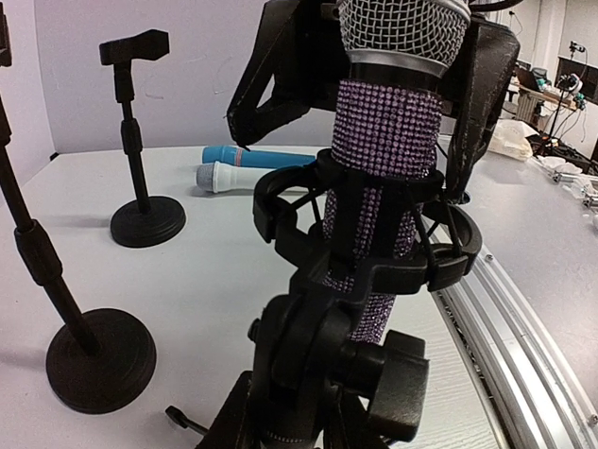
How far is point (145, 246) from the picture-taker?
377 mm

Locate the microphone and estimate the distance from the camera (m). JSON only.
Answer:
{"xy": [385, 138], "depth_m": 0.097}

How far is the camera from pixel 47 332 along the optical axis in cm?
24.9

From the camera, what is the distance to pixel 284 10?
0.126 m

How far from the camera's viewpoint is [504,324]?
0.287 m

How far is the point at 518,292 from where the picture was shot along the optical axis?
0.324m

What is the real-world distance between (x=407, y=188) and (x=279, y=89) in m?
0.099

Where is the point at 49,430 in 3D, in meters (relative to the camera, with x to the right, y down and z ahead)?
(-0.203, 0.171, 0.170)

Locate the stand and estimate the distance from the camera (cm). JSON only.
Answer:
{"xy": [324, 366], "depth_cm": 6.0}

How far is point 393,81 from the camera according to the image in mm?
93

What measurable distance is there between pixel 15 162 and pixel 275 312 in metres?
0.763

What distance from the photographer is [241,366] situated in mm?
257

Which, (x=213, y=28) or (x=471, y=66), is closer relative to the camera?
(x=471, y=66)

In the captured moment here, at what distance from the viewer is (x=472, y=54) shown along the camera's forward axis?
99 millimetres

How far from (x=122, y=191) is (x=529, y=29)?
5.506m

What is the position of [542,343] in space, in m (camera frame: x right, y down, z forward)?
(0.261, 0.128, 0.260)

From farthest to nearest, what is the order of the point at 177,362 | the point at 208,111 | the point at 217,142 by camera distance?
the point at 217,142, the point at 208,111, the point at 177,362

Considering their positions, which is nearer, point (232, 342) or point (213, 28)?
point (232, 342)

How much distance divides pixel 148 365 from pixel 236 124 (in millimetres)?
224
